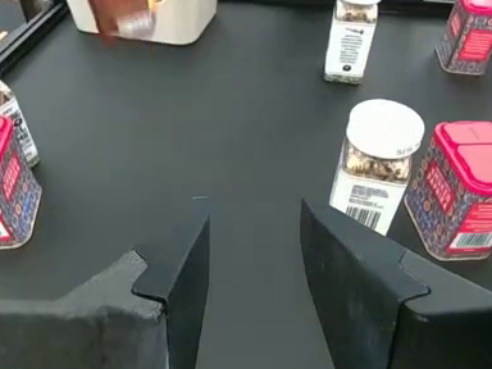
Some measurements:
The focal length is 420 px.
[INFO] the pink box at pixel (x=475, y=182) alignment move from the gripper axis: Right: 151 mm / down: 51 mm.
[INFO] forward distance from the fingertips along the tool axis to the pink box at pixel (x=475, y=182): 138 mm.
